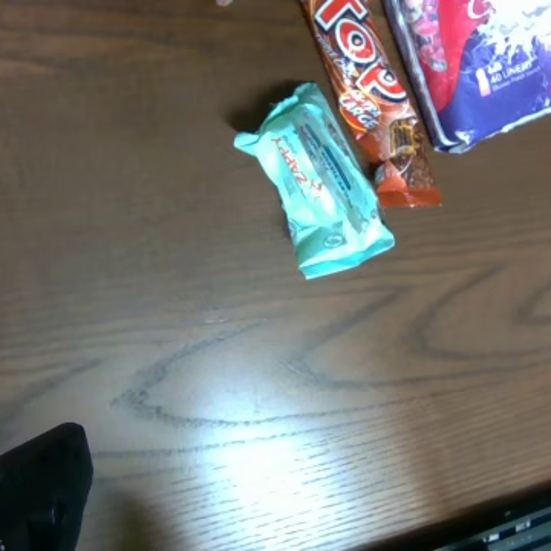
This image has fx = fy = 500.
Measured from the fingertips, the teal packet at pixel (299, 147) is 236 millimetres away.
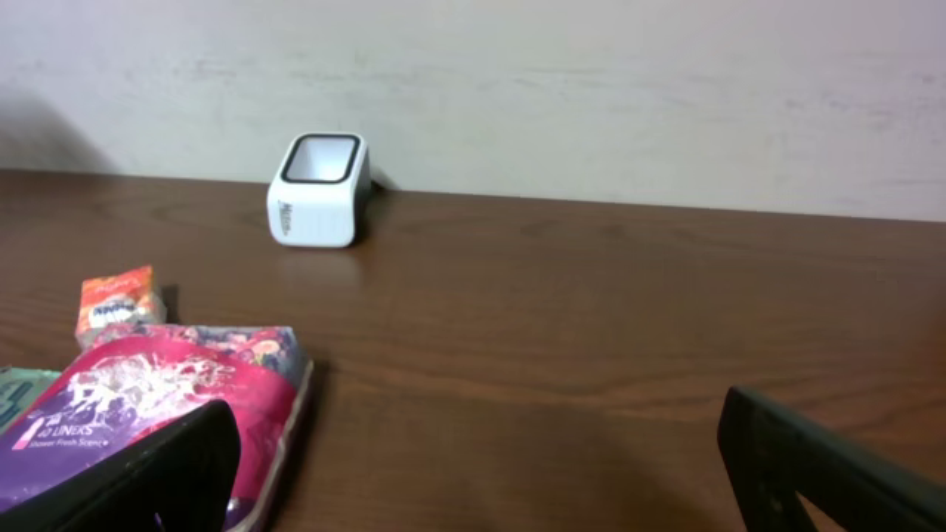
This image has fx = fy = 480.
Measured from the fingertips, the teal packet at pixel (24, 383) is 323 millimetres away.
